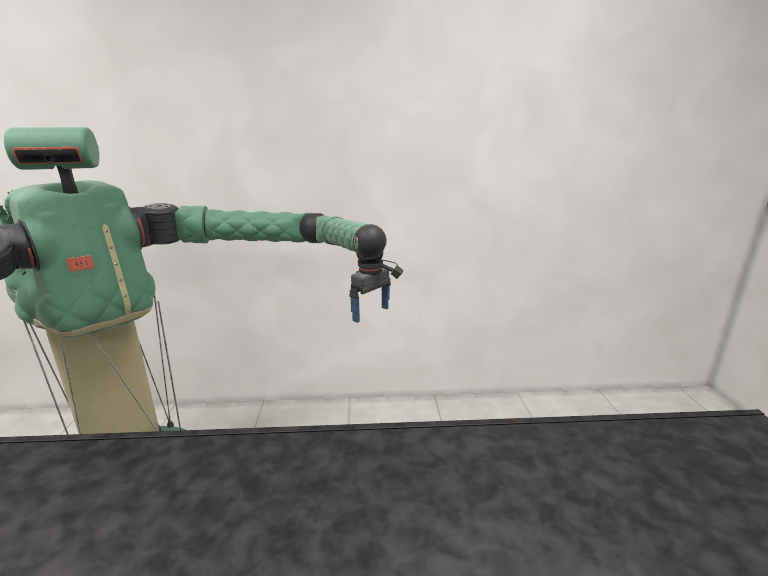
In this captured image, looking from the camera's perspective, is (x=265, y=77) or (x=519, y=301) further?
(x=519, y=301)

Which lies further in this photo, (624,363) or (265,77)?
(624,363)

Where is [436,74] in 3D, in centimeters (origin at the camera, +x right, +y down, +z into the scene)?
(23.6, -96.1, 195.7)

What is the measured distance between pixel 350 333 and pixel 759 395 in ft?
7.293

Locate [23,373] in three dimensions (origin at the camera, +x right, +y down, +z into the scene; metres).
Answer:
(-1.979, 0.469, 2.386)

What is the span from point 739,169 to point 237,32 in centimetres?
248.9

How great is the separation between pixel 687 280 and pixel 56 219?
287.3cm

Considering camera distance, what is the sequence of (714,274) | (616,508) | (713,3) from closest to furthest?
(616,508) → (713,3) → (714,274)

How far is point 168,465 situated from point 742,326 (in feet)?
9.459

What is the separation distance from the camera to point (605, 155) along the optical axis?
2.128m

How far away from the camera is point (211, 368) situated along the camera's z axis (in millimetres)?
2438

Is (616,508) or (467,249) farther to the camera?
(467,249)

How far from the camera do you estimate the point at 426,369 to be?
251.7cm

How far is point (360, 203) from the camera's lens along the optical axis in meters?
2.149

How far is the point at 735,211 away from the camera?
7.446ft

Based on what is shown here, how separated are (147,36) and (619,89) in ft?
6.927

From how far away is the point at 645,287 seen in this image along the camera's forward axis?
2.401 m

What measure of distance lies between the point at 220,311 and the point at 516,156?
1708 mm

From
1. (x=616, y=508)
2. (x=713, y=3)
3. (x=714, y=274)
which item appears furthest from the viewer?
(x=714, y=274)

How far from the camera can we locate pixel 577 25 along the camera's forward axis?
191.7 centimetres

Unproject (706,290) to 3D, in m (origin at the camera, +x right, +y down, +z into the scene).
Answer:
(1.802, 0.014, 2.429)

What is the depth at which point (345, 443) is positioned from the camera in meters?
1.008

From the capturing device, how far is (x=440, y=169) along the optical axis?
2110 millimetres
